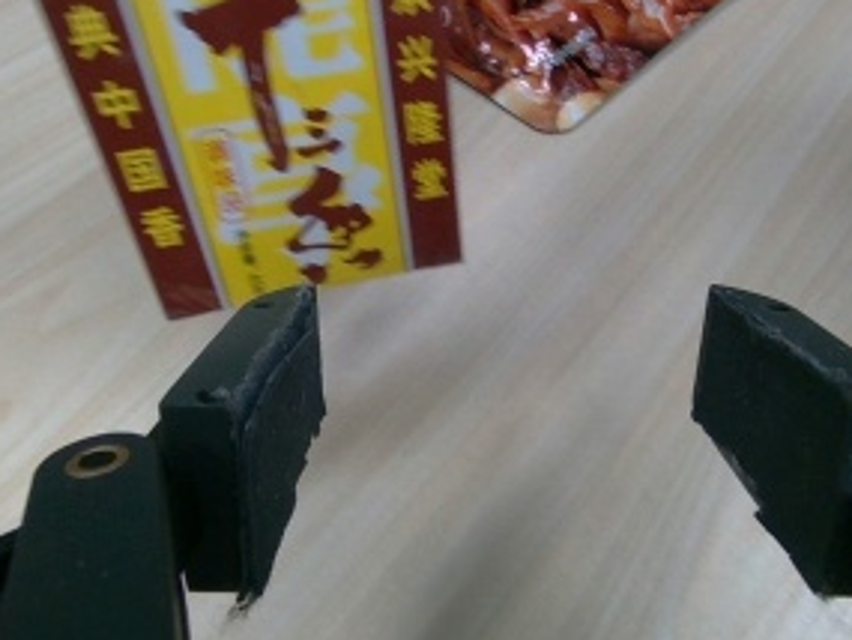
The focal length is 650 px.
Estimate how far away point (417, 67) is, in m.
0.13
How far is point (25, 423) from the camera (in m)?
0.17
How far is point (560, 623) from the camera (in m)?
0.14
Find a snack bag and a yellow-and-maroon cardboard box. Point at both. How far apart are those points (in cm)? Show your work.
Snack bag: at (572, 1), depth: about 24.4 cm
Yellow-and-maroon cardboard box: at (249, 43), depth: about 11.7 cm
Offset across the image: about 10.4 cm
Depth offset = 24.4 - 11.7 = 12.7 cm
Straight-line distance = sqrt(offset across the image^2 + depth offset^2) = sqrt(10.4^2 + 12.7^2) = 16.4 cm
